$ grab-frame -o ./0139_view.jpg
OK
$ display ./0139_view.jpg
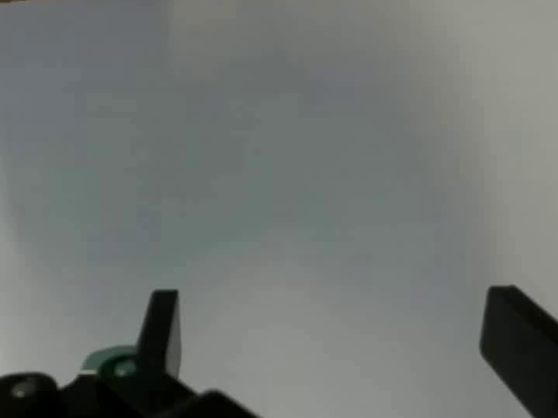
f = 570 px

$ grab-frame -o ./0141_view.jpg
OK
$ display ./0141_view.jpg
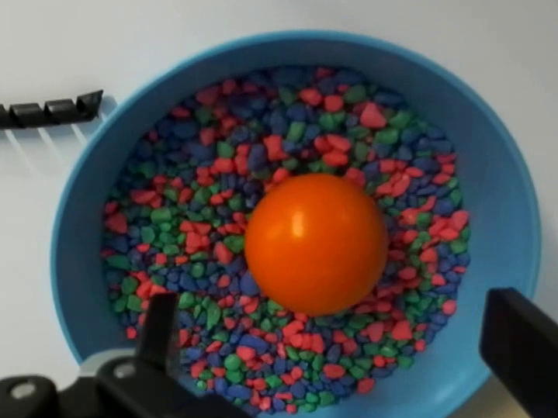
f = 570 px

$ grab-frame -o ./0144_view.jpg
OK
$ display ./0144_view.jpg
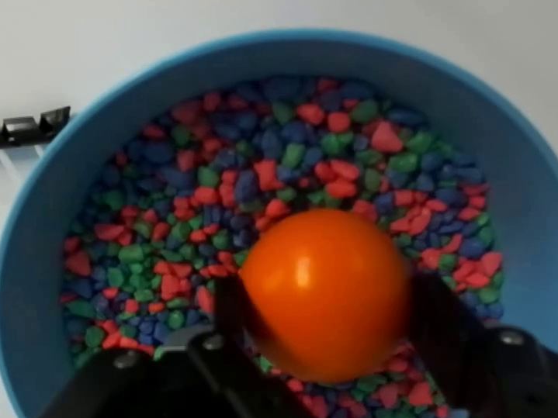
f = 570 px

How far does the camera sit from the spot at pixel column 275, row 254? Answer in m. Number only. 0.158
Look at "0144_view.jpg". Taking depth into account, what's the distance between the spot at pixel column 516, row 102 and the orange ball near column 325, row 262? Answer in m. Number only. 0.109
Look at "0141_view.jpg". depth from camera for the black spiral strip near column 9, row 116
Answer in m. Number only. 0.233
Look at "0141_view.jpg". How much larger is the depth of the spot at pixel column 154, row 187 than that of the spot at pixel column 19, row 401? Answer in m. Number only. 0.116
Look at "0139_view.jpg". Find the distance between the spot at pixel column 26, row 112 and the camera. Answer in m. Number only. 0.308
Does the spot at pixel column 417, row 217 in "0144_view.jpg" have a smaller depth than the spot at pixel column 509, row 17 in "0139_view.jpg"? Yes.
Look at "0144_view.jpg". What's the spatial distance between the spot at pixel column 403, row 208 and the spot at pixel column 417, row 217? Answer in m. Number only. 0.006
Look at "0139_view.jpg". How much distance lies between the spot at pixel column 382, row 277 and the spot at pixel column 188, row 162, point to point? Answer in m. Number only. 0.140
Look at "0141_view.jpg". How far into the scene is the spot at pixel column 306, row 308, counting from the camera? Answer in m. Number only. 0.200
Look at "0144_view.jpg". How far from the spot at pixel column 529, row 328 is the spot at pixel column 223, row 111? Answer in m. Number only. 0.120
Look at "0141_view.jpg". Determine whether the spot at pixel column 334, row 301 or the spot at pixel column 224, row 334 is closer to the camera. spot at pixel column 334, row 301
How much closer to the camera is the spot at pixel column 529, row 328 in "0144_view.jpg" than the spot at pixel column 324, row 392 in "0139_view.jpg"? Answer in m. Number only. 0.165
